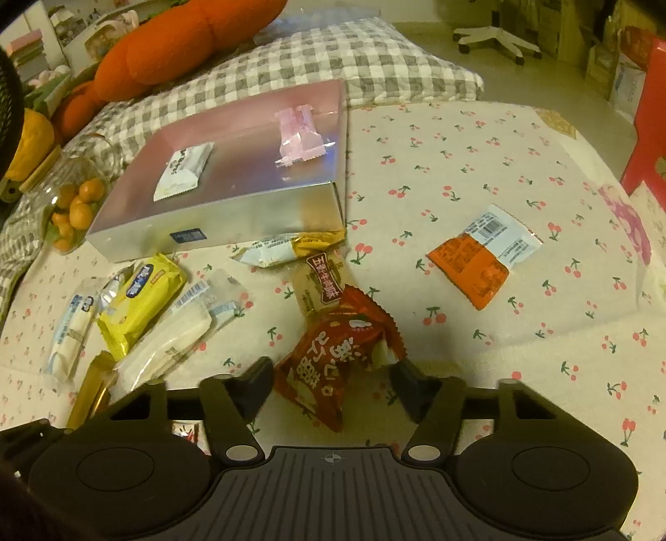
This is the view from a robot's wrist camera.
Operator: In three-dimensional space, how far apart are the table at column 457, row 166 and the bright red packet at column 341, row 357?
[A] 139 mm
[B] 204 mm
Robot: B
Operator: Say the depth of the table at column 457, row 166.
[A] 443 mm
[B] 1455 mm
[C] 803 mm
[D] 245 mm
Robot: D
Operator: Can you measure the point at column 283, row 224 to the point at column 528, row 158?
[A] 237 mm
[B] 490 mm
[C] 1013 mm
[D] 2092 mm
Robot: A
